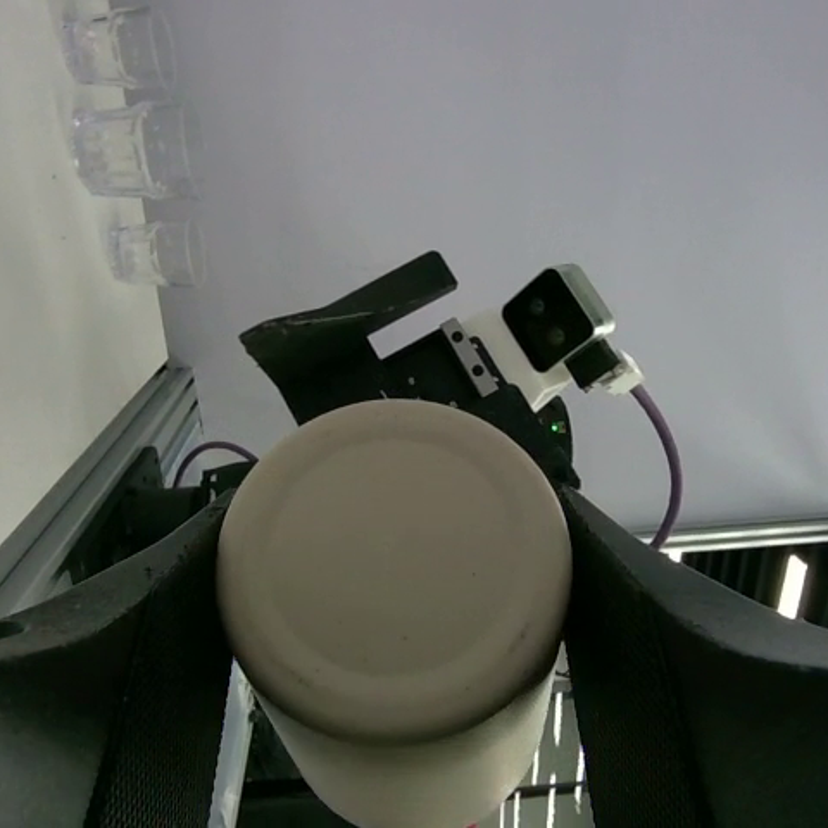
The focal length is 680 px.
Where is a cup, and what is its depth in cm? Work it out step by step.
Position in the image: (138, 150)
Opposite edges: (75, 154), (199, 148)
Apparent span = sqrt((199 - 75)^2 + (154 - 148)^2) = 124 px
Real span: about 9.6 cm
Distance from the camera = focal length * real span / apparent span = 680 * 9.6 / 124 = 52.6 cm
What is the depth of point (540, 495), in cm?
11.7
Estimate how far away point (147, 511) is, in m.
0.559
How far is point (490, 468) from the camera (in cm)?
11.8
